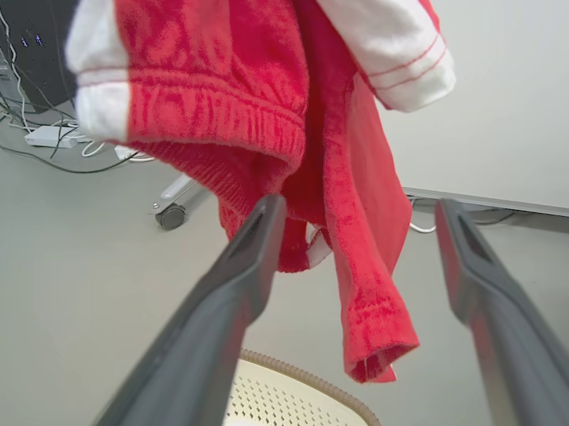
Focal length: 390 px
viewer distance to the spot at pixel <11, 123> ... 175.7 centimeters.
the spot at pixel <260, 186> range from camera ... 12.7 centimeters.
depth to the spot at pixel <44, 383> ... 71.2 centimeters.
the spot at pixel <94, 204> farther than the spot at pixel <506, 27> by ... 61.4 centimeters.
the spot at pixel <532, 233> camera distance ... 71.5 centimeters.
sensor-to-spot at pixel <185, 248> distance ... 90.9 centimeters.
